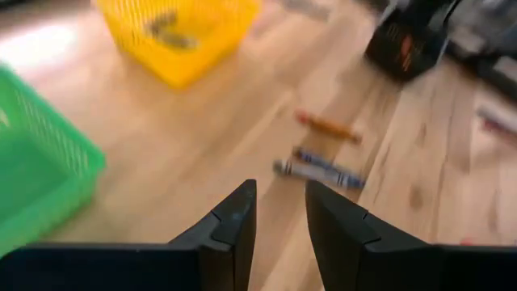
How far off is the orange-red crayon at (318, 124) from whoever took this picture? (Unit: cm) No need to be exact.
32 cm

Looking at this frame, should the TCP go left to align with the orange-red crayon at (318, 124)?
nope

Compute the distance along the gripper's forward axis from the finger tips to the yellow bin at (178, 33). (Unit: cm) No need to be exact.
26 cm

You're trying to reach the yellow bin at (178, 33). Move left or right?
left

Seen from my wrist camera, is the yellow bin at (178, 33) above or below my line, and how far? (Unit: cm) No need to be exact.
8 cm up

